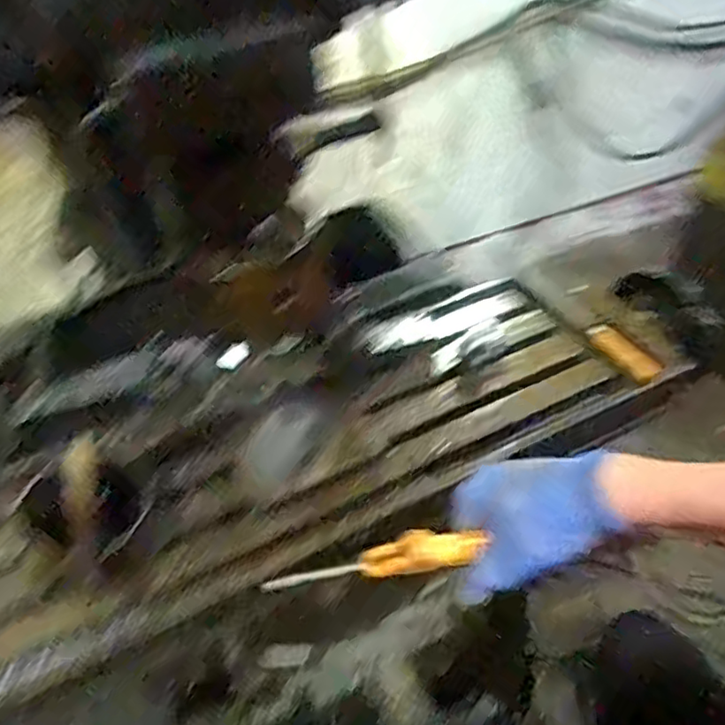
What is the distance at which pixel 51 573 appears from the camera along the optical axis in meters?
0.546

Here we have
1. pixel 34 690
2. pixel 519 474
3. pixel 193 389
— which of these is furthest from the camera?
pixel 193 389

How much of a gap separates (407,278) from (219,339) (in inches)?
11.71

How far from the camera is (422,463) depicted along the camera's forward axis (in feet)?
1.911

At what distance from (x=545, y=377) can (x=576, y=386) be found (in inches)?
1.29

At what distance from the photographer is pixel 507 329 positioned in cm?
69.1

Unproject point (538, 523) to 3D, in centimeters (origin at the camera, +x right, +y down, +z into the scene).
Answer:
(10.6, 9.7, 38.1)

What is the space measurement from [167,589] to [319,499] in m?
0.143

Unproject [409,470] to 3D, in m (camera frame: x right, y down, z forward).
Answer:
(0.043, 0.098, 0.577)

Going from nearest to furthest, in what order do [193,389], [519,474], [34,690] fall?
[519,474], [34,690], [193,389]

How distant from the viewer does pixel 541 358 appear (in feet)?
2.192

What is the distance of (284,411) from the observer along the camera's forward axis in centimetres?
62.1

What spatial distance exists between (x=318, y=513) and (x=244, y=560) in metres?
0.073

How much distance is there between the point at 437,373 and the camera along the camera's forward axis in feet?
2.176

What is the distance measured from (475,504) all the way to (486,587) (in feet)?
0.166

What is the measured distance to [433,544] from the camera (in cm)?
40.9

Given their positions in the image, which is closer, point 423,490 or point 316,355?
point 423,490

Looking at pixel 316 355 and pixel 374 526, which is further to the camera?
pixel 316 355

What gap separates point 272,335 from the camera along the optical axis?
24.86 inches

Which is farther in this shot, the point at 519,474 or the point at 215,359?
the point at 215,359

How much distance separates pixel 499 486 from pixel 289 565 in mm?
220

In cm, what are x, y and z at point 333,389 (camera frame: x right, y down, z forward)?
(-2.9, 2.7, 63.8)

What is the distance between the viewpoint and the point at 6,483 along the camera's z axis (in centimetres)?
61.7
